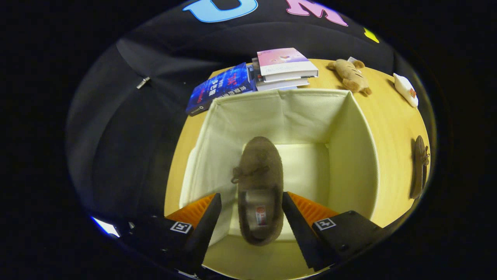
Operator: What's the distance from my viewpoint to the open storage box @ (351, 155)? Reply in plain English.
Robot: From the lens, the open storage box @ (351, 155) is about 0.137 m away.
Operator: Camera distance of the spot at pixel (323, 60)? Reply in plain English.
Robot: The range from the camera to the spot at pixel (323, 60) is 0.395 m.
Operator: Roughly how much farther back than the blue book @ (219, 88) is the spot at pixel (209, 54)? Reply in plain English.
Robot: The extra depth of the spot at pixel (209, 54) over the blue book @ (219, 88) is 0.121 m.
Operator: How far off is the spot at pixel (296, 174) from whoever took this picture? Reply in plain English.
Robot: The z-distance from the camera to the spot at pixel (296, 174) is 0.249 m.
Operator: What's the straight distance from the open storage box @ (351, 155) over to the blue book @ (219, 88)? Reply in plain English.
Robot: The distance of the open storage box @ (351, 155) from the blue book @ (219, 88) is about 0.411 m.
